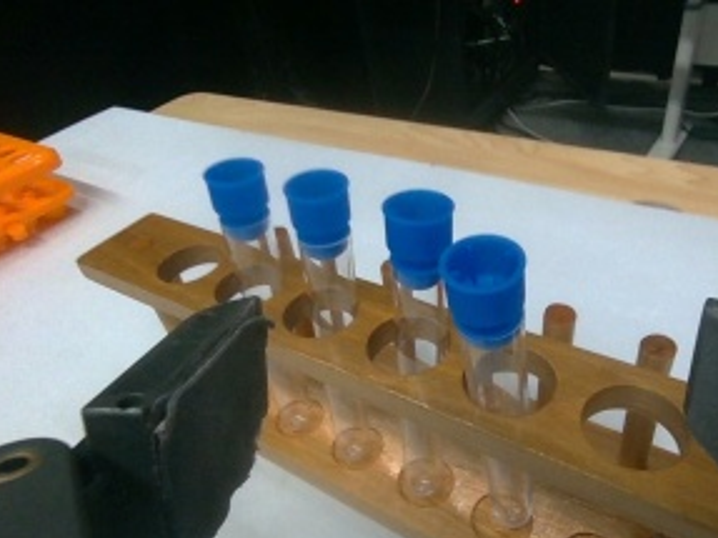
Suppose the picture is reflected across a vertical line. Would the smooth blue plastic cap near column 318, row 188 then sit to the left or right of the test tube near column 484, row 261?
Right
To move the test tube farther from the frame's centre, would a right or left pan of the camera help?
Left
